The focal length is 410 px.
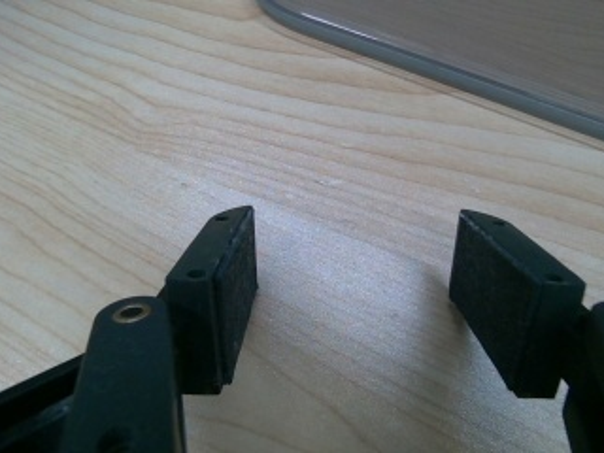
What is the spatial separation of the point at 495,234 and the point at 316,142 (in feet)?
0.229

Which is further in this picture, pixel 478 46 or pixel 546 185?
pixel 478 46

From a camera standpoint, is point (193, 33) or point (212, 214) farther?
point (193, 33)

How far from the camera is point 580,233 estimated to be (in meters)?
0.114

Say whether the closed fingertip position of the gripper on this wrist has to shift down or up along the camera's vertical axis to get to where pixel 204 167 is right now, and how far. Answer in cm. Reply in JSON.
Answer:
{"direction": "up", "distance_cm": 2.5}

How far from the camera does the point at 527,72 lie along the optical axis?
5.75 inches

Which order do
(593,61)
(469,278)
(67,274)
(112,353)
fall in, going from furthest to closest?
(593,61) > (67,274) > (469,278) > (112,353)

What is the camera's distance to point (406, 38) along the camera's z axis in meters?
0.155

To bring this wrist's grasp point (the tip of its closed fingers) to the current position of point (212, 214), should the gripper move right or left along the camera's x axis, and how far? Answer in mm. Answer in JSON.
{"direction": "left", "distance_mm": 40}

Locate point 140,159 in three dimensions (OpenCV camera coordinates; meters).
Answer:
(-0.050, -0.021, 0.129)

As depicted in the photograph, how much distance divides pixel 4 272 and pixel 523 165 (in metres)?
0.153

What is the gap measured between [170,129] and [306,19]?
0.071 metres

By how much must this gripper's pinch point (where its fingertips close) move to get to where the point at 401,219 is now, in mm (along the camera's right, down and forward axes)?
(14, -8, 6)

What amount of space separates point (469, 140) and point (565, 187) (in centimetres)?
3.3

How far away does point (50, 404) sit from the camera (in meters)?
0.065

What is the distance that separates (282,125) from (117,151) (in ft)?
0.172

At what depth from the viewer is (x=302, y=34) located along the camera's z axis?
15.9 cm

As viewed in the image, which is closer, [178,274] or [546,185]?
[178,274]

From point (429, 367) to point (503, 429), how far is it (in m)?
0.020

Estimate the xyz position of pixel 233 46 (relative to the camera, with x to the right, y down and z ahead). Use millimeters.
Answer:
(-26, -68, 156)

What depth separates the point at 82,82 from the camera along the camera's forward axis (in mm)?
147

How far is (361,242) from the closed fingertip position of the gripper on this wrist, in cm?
0.4

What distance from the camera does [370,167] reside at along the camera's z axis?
127 millimetres

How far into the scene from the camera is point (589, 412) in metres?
0.060

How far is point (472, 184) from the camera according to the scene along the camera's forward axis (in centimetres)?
12.3

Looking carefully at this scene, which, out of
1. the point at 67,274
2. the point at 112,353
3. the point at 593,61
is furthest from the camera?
the point at 593,61

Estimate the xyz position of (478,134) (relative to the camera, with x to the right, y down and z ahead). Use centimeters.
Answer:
(5.9, -3.0, 13.3)
